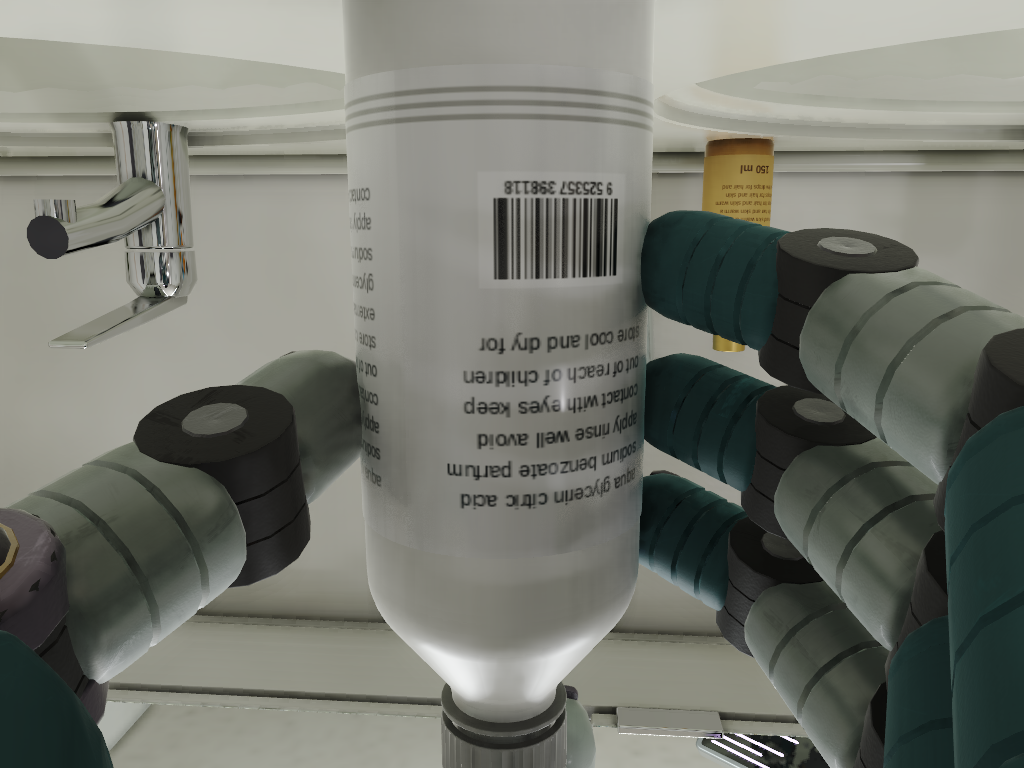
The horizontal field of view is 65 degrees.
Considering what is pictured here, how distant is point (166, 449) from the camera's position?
15.3 centimetres

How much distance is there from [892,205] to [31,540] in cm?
68.7

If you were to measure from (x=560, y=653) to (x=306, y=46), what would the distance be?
209 millimetres

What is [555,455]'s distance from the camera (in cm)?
16.9

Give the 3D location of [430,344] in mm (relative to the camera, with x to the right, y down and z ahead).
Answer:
(-17, -8, 165)

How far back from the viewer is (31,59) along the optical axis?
1.762 feet

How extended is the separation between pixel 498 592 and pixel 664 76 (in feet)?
0.763

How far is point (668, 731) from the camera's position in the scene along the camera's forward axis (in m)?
0.610

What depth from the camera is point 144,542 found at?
0.137 meters

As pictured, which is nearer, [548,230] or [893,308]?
[893,308]

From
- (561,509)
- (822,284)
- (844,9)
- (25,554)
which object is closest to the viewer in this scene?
(25,554)

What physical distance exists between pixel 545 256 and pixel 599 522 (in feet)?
0.198

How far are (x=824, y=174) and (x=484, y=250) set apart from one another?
589 mm

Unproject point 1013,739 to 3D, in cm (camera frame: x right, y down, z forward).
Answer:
(4.1, 2.9, 6.6)

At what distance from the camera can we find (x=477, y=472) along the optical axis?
0.168m

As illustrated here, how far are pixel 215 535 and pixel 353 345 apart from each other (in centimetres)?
58.8

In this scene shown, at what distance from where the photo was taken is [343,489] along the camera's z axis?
2.472ft

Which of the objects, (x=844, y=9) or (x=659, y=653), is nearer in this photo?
(x=844, y=9)

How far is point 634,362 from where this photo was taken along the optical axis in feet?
0.591

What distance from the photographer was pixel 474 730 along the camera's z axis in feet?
0.664

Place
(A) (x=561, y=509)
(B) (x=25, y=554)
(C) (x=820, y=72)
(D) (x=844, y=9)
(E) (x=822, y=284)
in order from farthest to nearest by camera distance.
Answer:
(C) (x=820, y=72)
(D) (x=844, y=9)
(A) (x=561, y=509)
(E) (x=822, y=284)
(B) (x=25, y=554)

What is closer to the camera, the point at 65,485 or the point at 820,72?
the point at 65,485

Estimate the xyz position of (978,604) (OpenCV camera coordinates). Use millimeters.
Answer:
(48, 23, 82)
